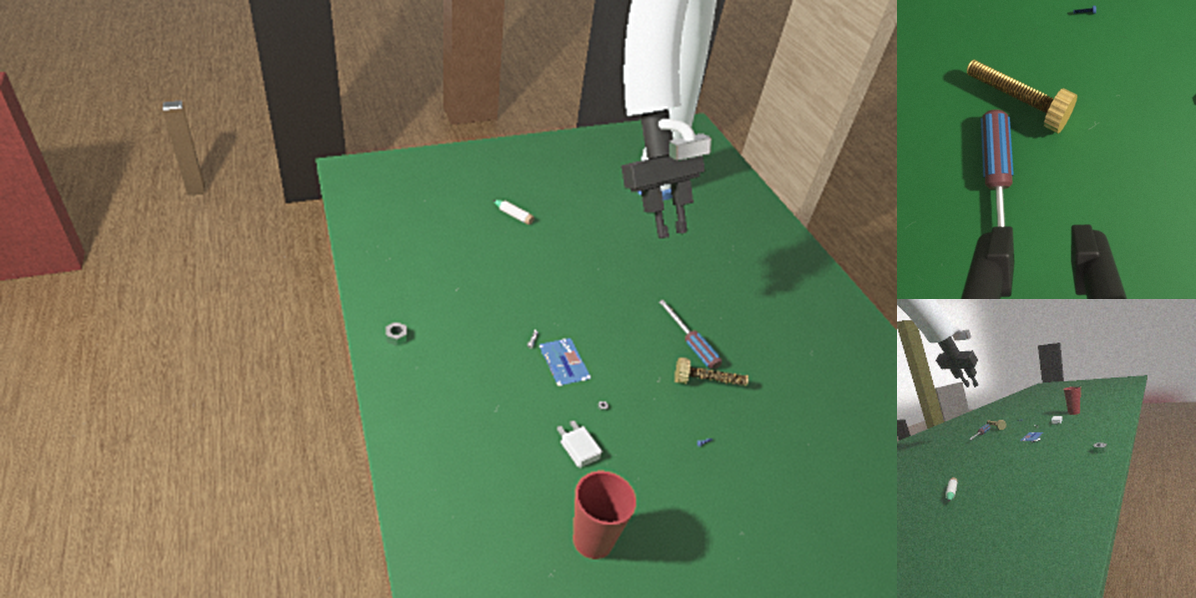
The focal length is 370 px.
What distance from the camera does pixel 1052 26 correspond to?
373 mm

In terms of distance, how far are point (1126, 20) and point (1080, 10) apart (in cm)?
4.8

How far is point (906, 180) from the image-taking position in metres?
0.332

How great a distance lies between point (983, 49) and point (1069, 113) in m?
0.114

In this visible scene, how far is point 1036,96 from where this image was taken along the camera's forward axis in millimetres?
323

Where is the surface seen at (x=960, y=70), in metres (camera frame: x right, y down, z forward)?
(-0.085, -0.078, 0.362)

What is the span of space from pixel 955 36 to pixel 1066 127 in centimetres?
15.1

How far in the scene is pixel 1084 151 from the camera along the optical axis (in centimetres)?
33.5

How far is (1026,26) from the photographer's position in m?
0.374

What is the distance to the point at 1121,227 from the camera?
0.315 meters

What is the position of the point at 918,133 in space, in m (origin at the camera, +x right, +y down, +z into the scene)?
(-0.122, -0.015, 0.345)

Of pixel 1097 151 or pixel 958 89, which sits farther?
pixel 958 89

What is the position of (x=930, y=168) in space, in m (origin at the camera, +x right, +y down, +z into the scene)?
(-0.106, 0.018, 0.335)

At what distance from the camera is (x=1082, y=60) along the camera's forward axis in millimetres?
360

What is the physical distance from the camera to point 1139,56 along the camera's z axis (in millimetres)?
360

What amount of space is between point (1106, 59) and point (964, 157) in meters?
0.167

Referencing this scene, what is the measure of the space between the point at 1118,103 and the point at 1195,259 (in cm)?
15.2

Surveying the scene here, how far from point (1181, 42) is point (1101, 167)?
15.1 cm

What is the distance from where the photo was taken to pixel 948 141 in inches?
13.45
